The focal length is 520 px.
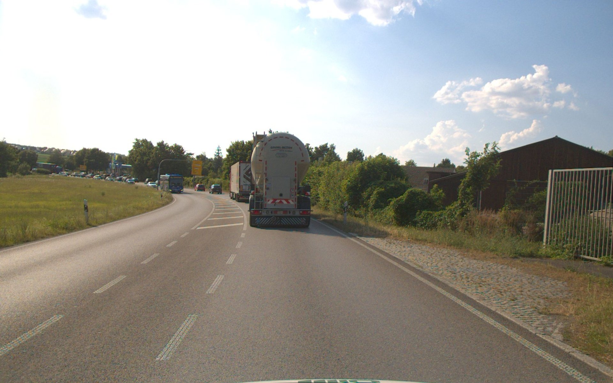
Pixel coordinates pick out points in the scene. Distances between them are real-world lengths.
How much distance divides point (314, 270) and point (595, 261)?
8682 millimetres

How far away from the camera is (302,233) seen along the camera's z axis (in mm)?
18646

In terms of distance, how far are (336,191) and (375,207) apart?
5688 mm

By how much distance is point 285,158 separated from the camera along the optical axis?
68.7 ft

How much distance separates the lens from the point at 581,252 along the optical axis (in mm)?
14670

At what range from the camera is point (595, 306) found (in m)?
6.83

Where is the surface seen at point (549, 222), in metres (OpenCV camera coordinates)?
(7.43, 1.03, 16.11)

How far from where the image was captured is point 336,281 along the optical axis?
871cm

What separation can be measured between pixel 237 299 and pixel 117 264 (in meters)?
4.47

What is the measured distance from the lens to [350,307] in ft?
22.6

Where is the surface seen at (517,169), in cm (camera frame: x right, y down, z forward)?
(1921, -168, 4801)

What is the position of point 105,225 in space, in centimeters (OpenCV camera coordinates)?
(-848, 144, 2126)

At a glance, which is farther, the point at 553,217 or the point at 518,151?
the point at 518,151

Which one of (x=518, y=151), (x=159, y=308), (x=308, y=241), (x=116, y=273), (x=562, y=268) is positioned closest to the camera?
(x=159, y=308)

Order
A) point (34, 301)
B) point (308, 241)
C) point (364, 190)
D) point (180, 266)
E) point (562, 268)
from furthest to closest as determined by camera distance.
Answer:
point (364, 190)
point (308, 241)
point (562, 268)
point (180, 266)
point (34, 301)

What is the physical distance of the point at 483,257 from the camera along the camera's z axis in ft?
43.6

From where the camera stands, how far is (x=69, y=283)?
8.16 m

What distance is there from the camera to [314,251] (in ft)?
42.8

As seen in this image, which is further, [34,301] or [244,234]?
[244,234]

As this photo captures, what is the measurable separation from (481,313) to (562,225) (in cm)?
1046

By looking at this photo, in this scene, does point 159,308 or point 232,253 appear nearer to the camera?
point 159,308

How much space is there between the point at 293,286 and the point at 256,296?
116cm

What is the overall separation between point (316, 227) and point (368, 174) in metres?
8.72
